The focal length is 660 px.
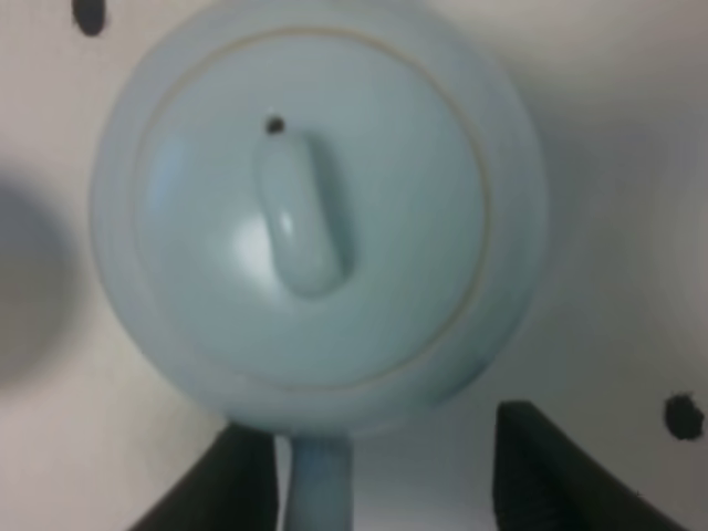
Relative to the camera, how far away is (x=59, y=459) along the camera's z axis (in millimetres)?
163

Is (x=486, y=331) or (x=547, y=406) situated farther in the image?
(x=547, y=406)

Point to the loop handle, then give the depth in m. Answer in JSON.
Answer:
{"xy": [319, 487], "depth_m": 0.104}

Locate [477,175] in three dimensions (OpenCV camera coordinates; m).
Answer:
(0.017, -0.013, 0.091)

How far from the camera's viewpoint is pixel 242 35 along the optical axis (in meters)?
0.09

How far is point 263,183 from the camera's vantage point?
83 mm

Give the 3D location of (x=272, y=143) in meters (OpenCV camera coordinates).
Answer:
(-0.010, -0.016, 0.084)

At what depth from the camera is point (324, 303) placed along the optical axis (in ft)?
0.28

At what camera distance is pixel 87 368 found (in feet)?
0.53

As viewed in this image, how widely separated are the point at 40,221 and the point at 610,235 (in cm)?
13.4

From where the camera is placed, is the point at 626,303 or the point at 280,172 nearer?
the point at 280,172

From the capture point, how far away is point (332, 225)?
0.280 feet

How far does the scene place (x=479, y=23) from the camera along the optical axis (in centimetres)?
15.5

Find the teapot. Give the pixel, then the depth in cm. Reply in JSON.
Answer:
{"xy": [321, 211], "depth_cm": 8.3}

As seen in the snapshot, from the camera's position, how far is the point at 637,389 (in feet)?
0.52

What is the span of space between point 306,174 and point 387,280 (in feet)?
0.06

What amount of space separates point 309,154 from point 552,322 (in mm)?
94

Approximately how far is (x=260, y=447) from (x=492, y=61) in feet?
0.34
